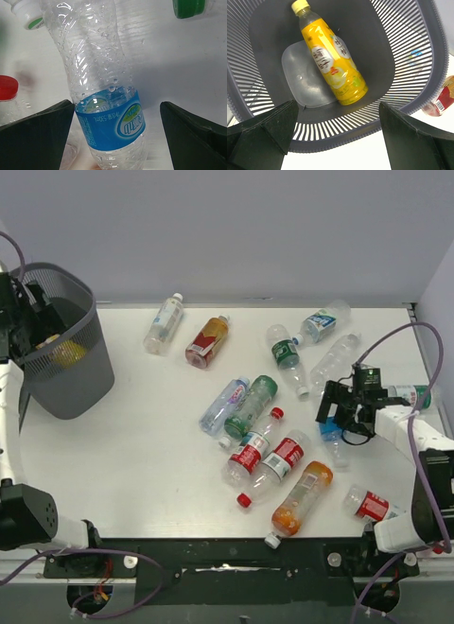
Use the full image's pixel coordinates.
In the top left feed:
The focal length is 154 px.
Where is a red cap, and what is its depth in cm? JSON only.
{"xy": [2, 87], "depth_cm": 17.1}
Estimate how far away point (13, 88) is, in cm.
18.0
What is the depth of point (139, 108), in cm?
14.5
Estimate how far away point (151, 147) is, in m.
0.200
